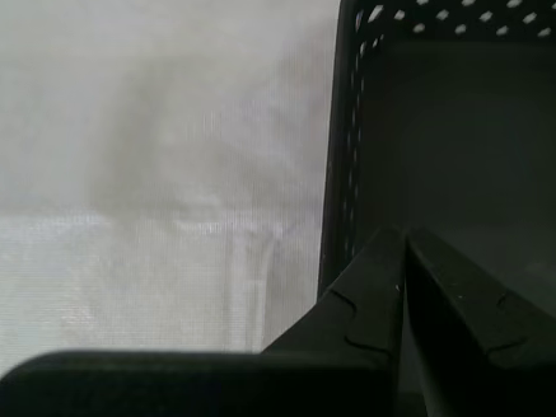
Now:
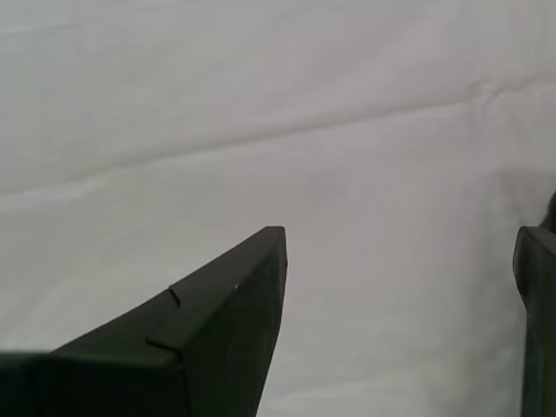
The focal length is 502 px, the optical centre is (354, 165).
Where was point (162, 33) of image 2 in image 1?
out of view
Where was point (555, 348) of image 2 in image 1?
on the gripper
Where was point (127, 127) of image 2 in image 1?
out of view
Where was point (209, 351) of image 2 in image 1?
on the gripper
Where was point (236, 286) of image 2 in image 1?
on the gripper
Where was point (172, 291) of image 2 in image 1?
on the gripper
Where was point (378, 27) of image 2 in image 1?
out of view
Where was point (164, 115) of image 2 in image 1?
out of view
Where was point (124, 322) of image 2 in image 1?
on the gripper
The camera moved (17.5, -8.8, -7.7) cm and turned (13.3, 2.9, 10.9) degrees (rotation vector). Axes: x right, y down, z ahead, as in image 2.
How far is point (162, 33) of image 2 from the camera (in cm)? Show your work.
Same point in image 1: out of view, so can't triangulate
Depth ≈ 39.9 cm
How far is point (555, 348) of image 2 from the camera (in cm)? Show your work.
Same point in image 1: it moves with the camera, so can't triangulate
Depth ≈ 8.9 cm
